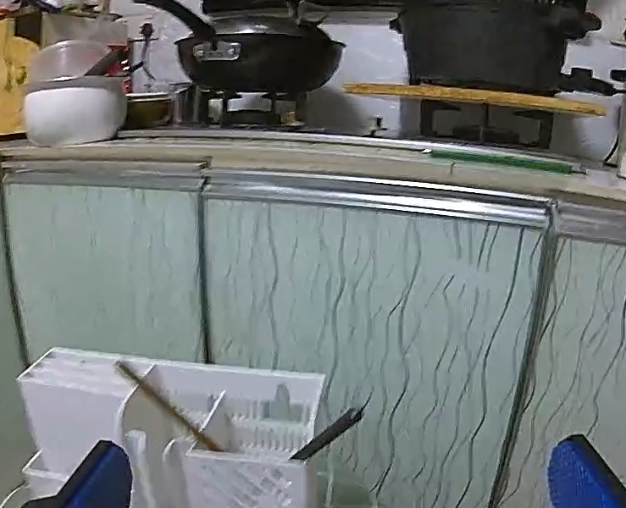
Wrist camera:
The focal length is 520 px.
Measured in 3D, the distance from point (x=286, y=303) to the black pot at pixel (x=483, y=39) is 49.5 cm.
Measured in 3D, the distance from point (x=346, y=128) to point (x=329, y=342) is 65.8 cm.
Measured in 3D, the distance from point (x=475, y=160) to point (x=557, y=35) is 33.1 cm.
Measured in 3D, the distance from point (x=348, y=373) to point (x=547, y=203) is 34.0 cm.
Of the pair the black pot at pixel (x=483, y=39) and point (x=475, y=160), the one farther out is the black pot at pixel (x=483, y=39).
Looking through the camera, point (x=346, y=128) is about 119.6 cm away.
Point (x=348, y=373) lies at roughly 68.7 cm from the camera.
